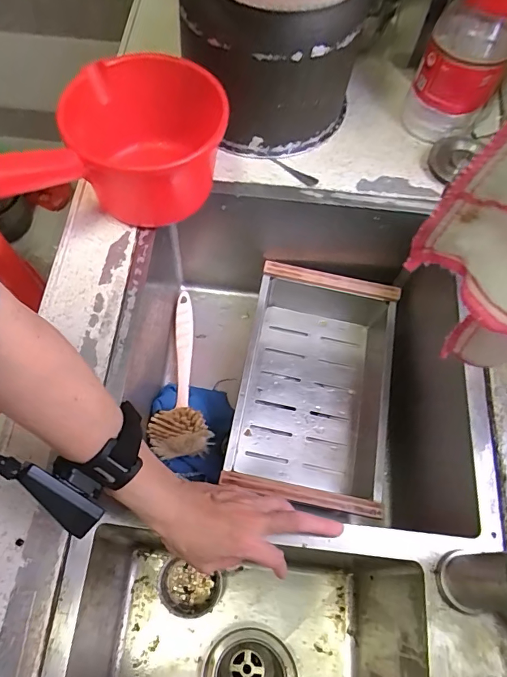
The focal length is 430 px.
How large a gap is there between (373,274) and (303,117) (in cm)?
23.3

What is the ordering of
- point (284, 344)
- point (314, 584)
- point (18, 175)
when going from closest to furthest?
point (18, 175) → point (314, 584) → point (284, 344)

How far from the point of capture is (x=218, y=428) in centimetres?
59.8

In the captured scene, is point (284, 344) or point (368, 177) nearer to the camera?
point (368, 177)

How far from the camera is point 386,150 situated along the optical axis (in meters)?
0.639

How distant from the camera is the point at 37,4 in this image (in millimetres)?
1109

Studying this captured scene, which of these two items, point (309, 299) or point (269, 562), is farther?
point (309, 299)

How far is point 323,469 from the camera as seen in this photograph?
0.608 m

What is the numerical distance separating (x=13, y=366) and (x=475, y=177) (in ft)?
0.817

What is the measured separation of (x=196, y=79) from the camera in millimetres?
504

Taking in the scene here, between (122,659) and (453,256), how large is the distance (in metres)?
0.539

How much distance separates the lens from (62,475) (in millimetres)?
306

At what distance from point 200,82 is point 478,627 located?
1.944ft

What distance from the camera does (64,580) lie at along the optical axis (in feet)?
1.118

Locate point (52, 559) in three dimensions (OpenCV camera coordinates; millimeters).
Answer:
(-181, 199, 348)

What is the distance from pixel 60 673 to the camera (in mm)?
308

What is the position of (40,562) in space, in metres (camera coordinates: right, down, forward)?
(-0.191, 0.200, 0.345)

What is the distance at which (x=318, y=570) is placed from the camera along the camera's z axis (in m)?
0.520

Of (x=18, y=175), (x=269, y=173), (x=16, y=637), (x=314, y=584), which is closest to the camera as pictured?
(x=16, y=637)

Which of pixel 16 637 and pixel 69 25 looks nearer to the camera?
pixel 16 637

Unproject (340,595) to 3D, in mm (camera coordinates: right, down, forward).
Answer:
(111, 327, 515)

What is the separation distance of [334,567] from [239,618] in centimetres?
13.6

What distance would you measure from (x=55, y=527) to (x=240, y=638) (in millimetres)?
288
